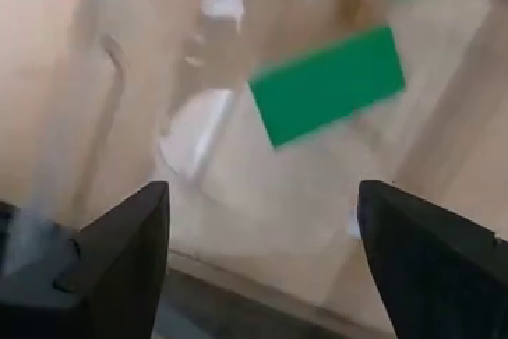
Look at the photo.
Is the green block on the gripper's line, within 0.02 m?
No.
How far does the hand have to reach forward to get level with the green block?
It's 0.083 m.
